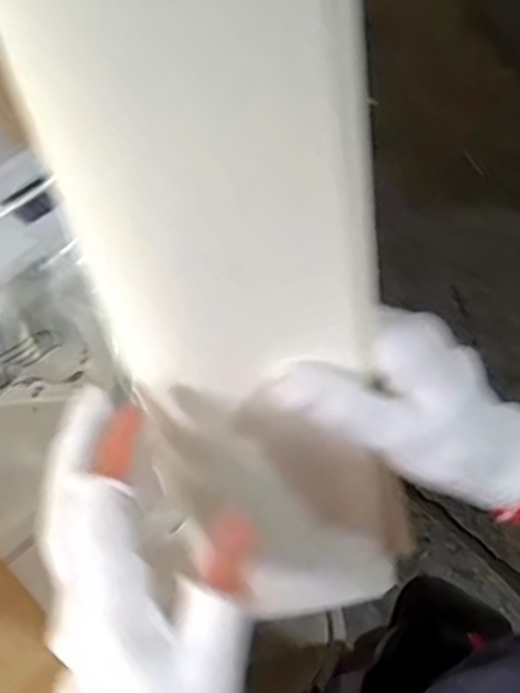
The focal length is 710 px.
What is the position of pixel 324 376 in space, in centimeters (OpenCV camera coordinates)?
(3.0, 1.4, 32.1)

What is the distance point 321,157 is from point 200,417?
0.458ft

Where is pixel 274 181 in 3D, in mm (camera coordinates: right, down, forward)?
(6, -62, 265)

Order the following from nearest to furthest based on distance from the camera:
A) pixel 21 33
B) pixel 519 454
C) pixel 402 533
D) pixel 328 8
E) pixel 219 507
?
pixel 328 8, pixel 21 33, pixel 519 454, pixel 219 507, pixel 402 533

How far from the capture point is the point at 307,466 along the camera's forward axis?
0.362m

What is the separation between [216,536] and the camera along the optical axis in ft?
1.252

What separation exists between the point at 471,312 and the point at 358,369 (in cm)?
177.6

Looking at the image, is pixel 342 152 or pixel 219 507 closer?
pixel 342 152

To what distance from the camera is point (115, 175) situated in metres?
0.275

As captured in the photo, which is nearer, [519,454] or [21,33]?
[21,33]

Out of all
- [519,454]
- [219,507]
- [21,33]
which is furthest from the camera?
[219,507]

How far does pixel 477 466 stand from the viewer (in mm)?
325

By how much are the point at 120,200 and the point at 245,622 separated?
6.72 inches

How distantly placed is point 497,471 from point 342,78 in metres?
0.192

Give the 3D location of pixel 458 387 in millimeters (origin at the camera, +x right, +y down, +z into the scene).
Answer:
(96, 20, 336)

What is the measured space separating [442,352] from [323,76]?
0.510 feet

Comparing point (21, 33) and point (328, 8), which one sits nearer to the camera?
point (328, 8)

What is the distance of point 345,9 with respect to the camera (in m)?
0.230

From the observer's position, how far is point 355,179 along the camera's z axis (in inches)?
10.43

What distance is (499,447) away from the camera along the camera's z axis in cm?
33.1

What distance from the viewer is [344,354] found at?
1.039 feet

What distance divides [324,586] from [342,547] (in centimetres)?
3.4

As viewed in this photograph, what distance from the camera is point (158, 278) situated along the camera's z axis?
29.7 cm
